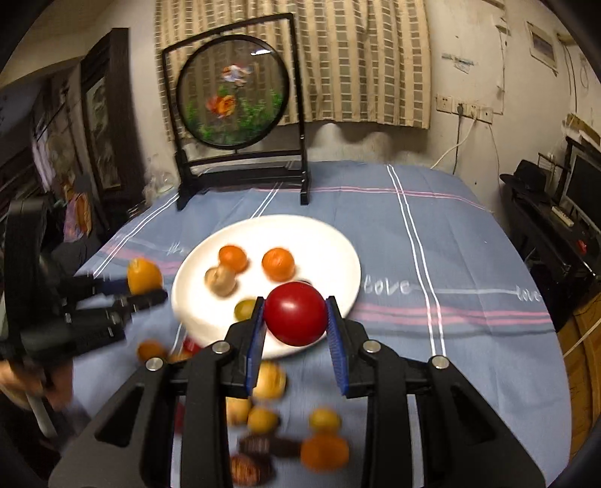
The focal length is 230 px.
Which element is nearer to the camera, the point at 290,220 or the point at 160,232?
the point at 290,220

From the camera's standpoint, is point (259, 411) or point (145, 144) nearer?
point (259, 411)

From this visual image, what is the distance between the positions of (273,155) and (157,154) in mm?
1329

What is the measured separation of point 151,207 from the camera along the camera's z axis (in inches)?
22.41

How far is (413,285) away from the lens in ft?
0.920

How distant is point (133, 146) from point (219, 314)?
62.51 inches

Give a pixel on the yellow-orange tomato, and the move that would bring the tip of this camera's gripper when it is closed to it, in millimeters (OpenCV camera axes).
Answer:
(144, 276), offset (-137, -9, 41)

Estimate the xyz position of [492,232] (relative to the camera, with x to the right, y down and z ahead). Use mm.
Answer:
(395, -26, 345)

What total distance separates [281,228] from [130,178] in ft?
4.988

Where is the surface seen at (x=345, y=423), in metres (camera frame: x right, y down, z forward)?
(0.044, 0.166, 0.164)

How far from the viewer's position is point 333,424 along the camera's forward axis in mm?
153

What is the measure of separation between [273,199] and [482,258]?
0.461 m

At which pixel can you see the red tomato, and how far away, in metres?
(296, 314), 0.099 metres

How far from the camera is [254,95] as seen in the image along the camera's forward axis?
1.455 feet

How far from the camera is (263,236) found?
0.393 meters

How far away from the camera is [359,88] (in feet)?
2.688

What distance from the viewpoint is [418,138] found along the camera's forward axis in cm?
94.0

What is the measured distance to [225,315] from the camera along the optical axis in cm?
27.8

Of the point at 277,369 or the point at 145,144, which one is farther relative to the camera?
the point at 145,144
